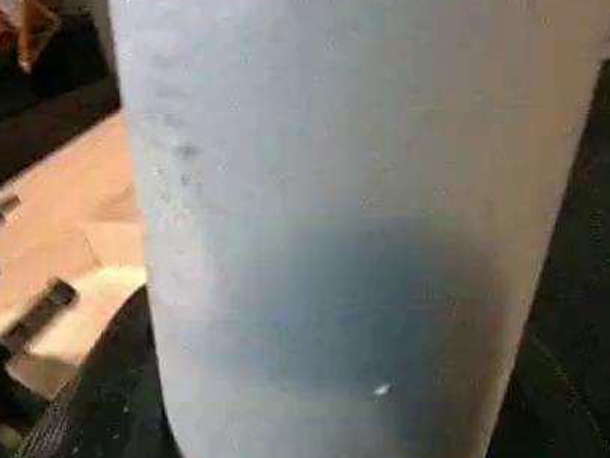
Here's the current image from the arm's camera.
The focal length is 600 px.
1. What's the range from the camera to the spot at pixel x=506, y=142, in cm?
5.0cm
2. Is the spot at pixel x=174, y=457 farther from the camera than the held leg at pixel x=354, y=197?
Yes
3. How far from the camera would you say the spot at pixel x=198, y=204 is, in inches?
2.1in
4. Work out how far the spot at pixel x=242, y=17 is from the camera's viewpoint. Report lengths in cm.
4.4cm
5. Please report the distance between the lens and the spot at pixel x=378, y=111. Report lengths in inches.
1.8in
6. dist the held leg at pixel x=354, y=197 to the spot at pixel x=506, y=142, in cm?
1.3cm
